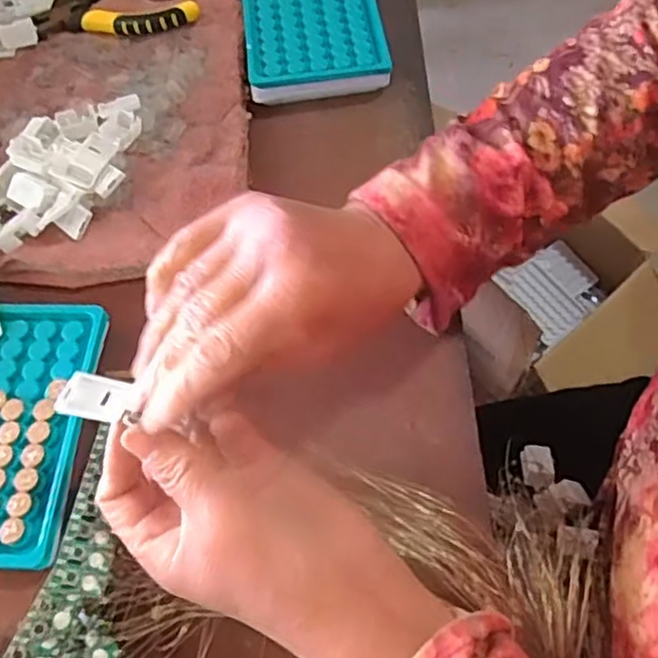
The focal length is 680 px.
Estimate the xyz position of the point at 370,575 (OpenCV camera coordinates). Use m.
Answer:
(0.016, 0.093, 0.275)

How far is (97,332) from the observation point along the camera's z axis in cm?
37.3

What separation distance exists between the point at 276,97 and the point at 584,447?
1.133ft

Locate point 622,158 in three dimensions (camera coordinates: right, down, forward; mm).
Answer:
(142, -85, 325)

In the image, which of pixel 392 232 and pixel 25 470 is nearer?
pixel 392 232

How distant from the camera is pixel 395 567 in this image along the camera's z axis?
0.941ft

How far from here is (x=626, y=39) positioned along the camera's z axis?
1.038ft

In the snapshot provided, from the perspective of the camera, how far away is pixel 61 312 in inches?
14.80

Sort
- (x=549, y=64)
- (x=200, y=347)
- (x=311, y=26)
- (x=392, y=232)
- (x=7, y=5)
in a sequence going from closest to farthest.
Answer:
(x=200, y=347) → (x=392, y=232) → (x=549, y=64) → (x=311, y=26) → (x=7, y=5)

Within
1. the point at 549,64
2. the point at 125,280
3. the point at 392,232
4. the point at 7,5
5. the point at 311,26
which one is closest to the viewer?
the point at 392,232

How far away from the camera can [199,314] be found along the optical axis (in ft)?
0.85

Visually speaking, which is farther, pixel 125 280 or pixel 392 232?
pixel 125 280

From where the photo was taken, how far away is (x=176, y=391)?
0.838 feet

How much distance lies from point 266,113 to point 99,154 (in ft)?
0.37

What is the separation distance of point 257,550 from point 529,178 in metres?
0.20

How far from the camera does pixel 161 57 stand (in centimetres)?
46.7

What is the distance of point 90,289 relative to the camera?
1.324ft

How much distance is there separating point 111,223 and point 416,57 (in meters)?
0.24

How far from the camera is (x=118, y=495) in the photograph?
0.962ft

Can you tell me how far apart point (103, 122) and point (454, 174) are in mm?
240

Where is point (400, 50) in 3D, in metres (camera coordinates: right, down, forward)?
(0.051, -0.201, 0.467)

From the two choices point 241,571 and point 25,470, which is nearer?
point 241,571

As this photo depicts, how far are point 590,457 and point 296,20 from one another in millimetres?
388
